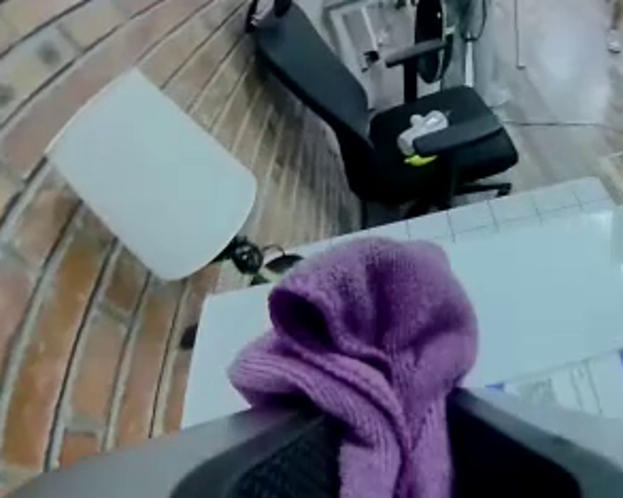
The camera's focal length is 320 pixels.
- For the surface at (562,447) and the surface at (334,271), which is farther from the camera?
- The surface at (334,271) is more distant.
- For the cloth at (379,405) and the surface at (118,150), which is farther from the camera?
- The surface at (118,150) is more distant.
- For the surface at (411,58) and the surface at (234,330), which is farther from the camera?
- The surface at (411,58) is more distant.
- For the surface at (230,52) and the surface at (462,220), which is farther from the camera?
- The surface at (230,52) is more distant.
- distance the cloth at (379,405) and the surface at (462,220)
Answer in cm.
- They're about 43.1 centimetres apart.
